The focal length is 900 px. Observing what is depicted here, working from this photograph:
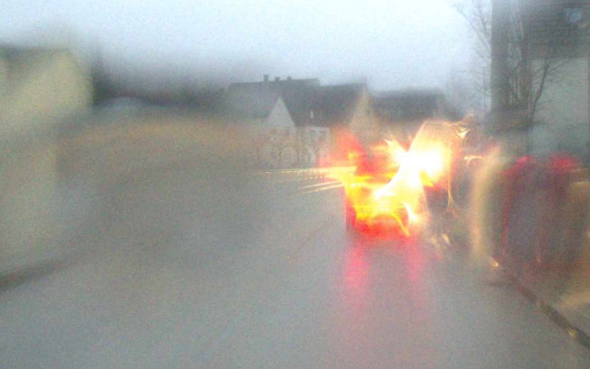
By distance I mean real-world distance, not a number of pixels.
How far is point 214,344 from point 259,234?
11928 millimetres

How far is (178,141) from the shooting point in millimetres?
62506

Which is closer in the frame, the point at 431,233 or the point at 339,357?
the point at 339,357

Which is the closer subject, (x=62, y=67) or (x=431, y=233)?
(x=431, y=233)

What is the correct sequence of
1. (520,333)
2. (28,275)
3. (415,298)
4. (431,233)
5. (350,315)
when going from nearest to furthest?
(520,333)
(350,315)
(415,298)
(28,275)
(431,233)

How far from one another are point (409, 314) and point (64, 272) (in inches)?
221

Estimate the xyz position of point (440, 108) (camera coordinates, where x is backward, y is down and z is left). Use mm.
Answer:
(-43299, -3529, -7120)

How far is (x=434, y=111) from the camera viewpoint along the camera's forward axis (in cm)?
4368

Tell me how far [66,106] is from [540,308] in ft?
191

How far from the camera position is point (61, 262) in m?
13.5

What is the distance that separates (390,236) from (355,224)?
0.84 m

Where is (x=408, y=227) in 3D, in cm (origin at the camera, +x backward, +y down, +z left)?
(-1980, 91, -253)

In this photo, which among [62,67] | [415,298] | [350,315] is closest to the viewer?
[350,315]

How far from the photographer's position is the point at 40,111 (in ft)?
198

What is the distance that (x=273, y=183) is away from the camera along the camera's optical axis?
1666 inches

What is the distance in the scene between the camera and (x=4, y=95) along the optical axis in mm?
59020

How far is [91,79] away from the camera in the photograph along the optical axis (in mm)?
66740

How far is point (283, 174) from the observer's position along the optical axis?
45.2 metres

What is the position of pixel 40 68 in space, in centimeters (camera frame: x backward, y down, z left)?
(-6138, -740, 1683)

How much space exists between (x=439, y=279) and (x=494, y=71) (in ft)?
23.9

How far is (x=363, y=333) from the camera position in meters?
8.27

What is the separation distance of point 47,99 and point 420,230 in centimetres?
4640

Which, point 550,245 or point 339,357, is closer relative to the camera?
point 339,357
